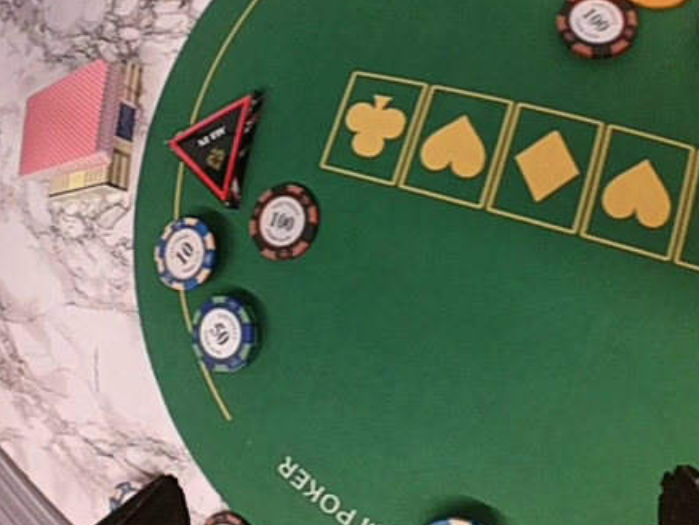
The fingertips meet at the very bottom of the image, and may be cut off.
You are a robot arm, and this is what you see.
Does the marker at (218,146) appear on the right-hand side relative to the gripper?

No.

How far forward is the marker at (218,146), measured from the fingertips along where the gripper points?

About 0.224 meters, forward only.

